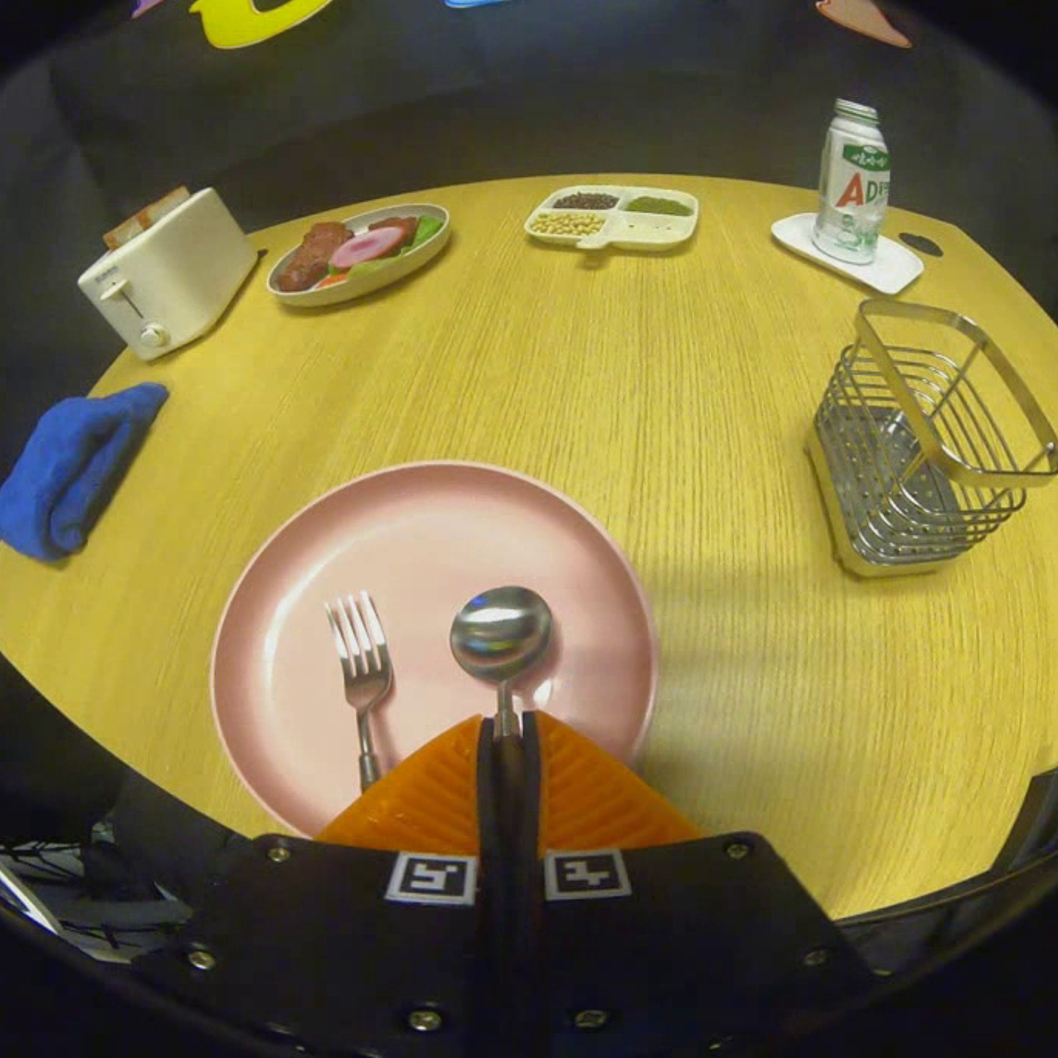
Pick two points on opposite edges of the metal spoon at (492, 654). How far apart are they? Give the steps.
True size ≈ 2.9 cm
Edges: (451, 641), (530, 667)
Size in the image = √((530 − 451)² + (667 − 641)²) = 83 px
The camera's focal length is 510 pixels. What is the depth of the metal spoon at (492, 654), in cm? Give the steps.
Depth = focal length × true size / size in the image = 510 × 2.9 / 83 = 17.8 cm
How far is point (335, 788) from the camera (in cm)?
16.6
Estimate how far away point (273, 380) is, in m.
0.34
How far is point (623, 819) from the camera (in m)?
0.08
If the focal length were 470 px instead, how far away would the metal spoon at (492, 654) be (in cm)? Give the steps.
Depth = focal length × true size / size in the image = 470 × 2.9 / 83 = 16.4 cm
